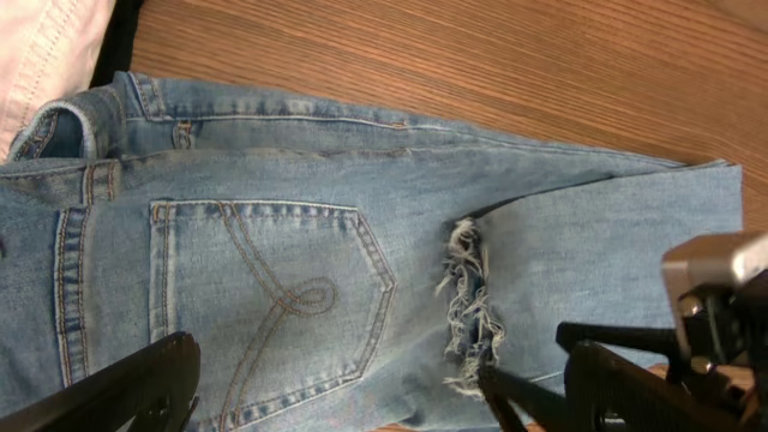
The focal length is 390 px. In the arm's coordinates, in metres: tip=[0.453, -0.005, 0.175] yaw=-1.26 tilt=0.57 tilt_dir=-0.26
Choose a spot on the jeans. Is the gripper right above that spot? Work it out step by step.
Jeans: pixel (372, 246)
Going straight down, the gripper lands at: (303, 275)
Error right in the picture ≈ 0.046 m
Error up in the picture ≈ 0.017 m
Picture right, in the arm's axes = (cos(yaw), sin(yaw)) = (cos(-1.26), sin(-1.26)) = (0.306, -0.952)
Picture up, in the arm's axes = (-sin(yaw), cos(yaw)) = (0.952, 0.306)
Move = error right × picture right + error up × picture up = 0.046 × (0.306, -0.952) + 0.017 × (0.952, 0.306) = (0.030, -0.039) m
Target = tip + move = (0.453, -0.005) + (0.030, -0.039) = (0.483, -0.044) m
Length of the move = √(0.030² + (-0.039)²) = 0.049 m
Lined up (within 0.02 m)? 0.049 ≥ 0.02, so no
